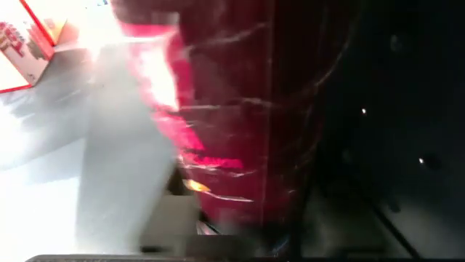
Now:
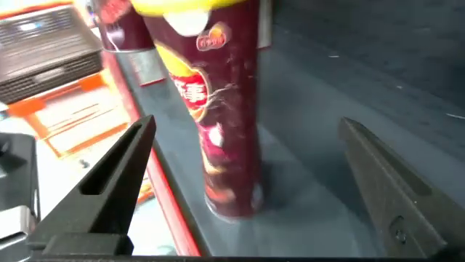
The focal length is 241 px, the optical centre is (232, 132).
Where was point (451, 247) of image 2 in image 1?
on the gripper
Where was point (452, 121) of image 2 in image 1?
out of view
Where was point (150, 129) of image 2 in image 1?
on the gripper
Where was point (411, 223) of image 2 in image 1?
on the gripper
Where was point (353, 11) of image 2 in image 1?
out of view
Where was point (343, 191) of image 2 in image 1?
out of view
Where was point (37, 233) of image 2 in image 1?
on the gripper
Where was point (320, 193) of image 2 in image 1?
out of view
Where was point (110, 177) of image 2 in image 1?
on the gripper
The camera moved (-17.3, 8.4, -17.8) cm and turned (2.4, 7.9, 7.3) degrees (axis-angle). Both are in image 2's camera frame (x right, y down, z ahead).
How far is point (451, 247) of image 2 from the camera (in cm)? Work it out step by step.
In image 1: it moves with the camera, so can't triangulate
Depth ≈ 6.3 cm
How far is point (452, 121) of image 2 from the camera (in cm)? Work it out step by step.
In image 1: out of view, so can't triangulate
Depth ≈ 26.7 cm
